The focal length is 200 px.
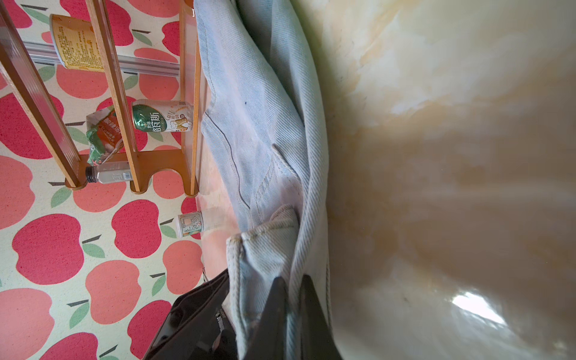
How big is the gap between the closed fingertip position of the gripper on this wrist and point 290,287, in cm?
0.7

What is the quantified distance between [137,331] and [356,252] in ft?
2.999

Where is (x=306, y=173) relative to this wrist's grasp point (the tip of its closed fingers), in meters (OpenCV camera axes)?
(0.010, -0.051, 0.022)

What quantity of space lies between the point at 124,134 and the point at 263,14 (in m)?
0.451

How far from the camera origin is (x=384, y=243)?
0.115 m

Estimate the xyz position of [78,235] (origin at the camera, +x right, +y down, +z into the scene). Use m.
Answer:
(-0.649, 0.173, 0.621)

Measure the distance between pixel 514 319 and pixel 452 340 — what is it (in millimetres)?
28

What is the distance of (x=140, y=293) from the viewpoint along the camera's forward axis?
700mm

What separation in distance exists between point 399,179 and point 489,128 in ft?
0.126

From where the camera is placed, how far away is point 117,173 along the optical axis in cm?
55.3

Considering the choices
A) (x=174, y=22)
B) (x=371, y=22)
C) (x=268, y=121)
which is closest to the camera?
(x=371, y=22)

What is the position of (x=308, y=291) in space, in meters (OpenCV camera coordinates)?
(0.008, 0.044, 0.081)

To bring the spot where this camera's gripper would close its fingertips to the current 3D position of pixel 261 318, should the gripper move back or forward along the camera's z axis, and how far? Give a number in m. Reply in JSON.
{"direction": "back", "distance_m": 0.026}

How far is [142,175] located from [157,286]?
0.396 metres

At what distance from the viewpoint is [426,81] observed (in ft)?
0.290

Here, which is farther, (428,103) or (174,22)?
(174,22)

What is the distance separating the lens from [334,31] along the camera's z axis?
123mm

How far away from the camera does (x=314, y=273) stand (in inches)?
3.93

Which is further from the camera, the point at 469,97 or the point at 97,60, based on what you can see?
the point at 97,60

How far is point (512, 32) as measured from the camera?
0.067 meters

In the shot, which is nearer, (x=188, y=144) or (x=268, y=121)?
(x=268, y=121)

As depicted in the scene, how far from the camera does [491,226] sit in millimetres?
77

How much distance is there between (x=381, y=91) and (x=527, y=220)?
0.074 meters

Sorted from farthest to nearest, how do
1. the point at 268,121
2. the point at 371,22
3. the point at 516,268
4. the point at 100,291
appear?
the point at 100,291 → the point at 268,121 → the point at 371,22 → the point at 516,268

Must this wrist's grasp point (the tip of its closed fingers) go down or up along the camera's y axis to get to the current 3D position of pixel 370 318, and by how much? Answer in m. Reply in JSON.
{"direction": "down", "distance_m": 0.035}

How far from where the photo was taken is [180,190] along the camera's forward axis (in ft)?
2.571

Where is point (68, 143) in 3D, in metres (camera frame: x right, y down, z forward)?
(-0.566, -0.076, 0.518)
